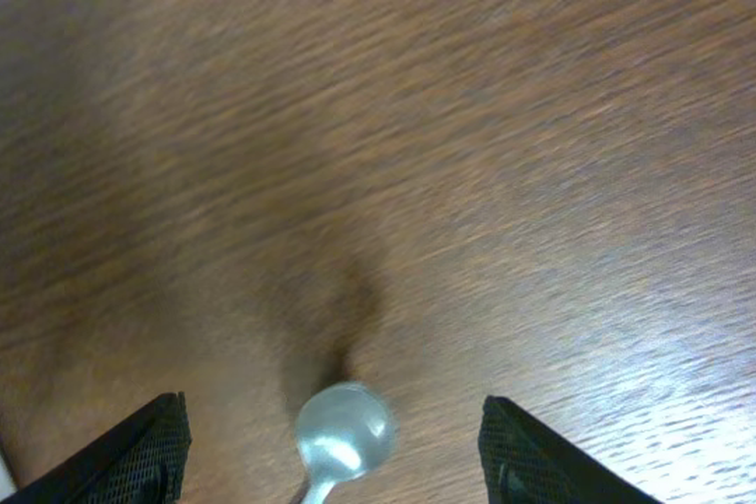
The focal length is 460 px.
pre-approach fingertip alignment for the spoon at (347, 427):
right by 5mm, then down by 23mm
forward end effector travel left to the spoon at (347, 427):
20mm
